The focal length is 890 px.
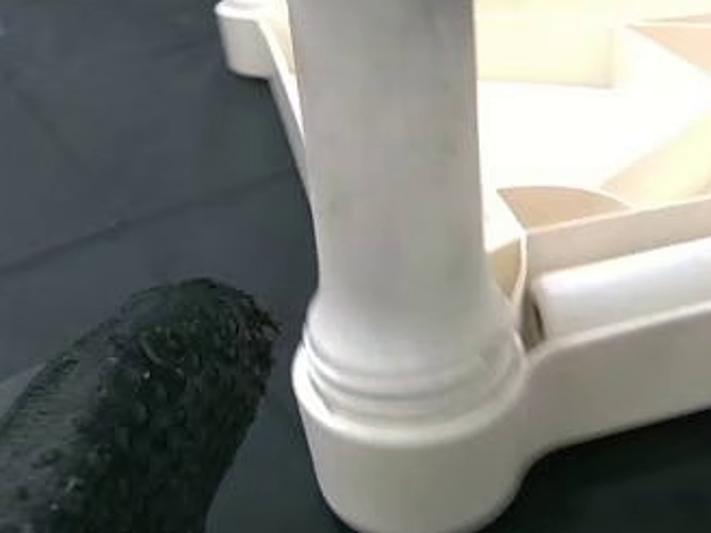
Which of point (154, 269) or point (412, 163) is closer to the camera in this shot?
point (412, 163)

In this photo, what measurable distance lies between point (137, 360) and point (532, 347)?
0.162 m

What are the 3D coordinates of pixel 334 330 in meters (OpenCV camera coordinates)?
(-0.004, 0.015, 0.205)

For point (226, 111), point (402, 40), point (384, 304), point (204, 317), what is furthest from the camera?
point (226, 111)

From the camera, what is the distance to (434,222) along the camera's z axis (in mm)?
183

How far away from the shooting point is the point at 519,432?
8.60 inches

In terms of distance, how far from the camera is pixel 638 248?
227 mm

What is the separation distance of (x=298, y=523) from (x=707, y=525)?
0.104m

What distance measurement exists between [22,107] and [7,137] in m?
0.039

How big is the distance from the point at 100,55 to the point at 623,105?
344 mm

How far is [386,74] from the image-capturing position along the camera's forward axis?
6.34 inches

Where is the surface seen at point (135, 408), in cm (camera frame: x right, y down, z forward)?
(-1.8, 1.1, 7.4)

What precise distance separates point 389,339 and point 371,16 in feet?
0.247

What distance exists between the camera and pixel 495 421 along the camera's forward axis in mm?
206

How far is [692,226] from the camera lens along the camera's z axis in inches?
8.81

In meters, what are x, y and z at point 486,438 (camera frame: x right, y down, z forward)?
(0.031, 0.040, 0.207)

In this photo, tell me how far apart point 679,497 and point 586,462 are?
0.026m

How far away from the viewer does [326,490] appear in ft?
0.756

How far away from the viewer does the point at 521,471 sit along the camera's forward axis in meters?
0.229

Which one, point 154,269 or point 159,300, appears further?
point 154,269

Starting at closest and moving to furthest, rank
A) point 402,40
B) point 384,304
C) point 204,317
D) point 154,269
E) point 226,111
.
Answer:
point 204,317, point 402,40, point 384,304, point 154,269, point 226,111

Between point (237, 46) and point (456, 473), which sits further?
point (237, 46)

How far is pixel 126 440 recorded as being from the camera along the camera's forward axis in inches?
2.82
